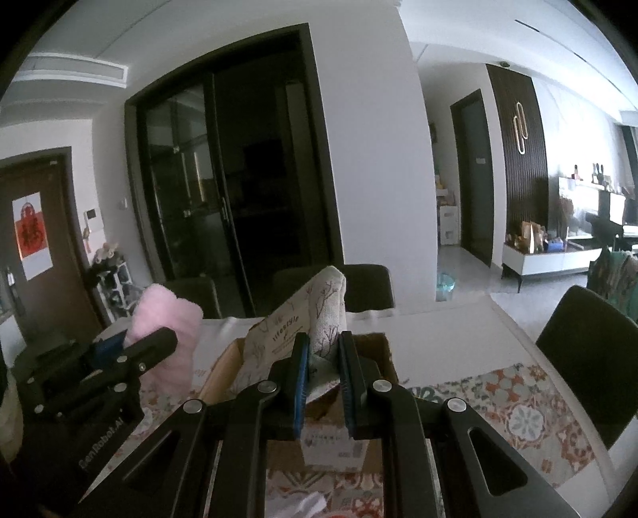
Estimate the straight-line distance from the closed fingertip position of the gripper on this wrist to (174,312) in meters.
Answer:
0.11

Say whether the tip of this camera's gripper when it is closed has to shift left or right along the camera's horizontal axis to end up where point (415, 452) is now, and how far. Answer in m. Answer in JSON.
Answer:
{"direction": "right", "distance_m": 0.023}

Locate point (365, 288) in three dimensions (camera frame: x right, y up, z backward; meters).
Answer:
(0.122, -0.040, -0.697)

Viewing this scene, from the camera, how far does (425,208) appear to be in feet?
4.39

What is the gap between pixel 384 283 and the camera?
2.253 feet

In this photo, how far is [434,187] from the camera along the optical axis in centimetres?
128.7

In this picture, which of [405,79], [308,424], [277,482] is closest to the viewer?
[308,424]

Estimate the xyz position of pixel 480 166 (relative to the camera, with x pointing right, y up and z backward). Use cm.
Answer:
(198.9, 136.2, -241.5)

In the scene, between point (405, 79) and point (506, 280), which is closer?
point (405, 79)

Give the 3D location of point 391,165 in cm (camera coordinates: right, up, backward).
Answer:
(39.0, 62.4, -126.5)

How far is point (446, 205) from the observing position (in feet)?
10.38

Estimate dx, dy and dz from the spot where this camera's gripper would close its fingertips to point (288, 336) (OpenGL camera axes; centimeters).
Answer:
(-2.3, -0.3, -2.5)

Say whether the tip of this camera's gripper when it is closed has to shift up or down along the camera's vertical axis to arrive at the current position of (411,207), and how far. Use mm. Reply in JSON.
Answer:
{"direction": "up", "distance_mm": 433}

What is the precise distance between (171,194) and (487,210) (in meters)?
3.32

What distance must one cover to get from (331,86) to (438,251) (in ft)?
9.04

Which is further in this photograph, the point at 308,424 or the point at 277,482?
the point at 277,482

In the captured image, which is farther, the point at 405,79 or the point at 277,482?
the point at 405,79

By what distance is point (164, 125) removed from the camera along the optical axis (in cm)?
133.5

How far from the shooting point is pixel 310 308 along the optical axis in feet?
0.48

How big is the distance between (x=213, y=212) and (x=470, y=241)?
10.716 feet

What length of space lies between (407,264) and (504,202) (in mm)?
1565

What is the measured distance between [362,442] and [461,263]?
3019 millimetres

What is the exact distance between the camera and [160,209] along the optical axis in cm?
160.5

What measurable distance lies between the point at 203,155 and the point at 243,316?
1268mm

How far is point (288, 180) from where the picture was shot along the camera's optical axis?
1.51m

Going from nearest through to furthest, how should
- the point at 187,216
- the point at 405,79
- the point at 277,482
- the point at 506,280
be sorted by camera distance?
the point at 277,482
the point at 405,79
the point at 187,216
the point at 506,280

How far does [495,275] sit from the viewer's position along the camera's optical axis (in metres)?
2.27
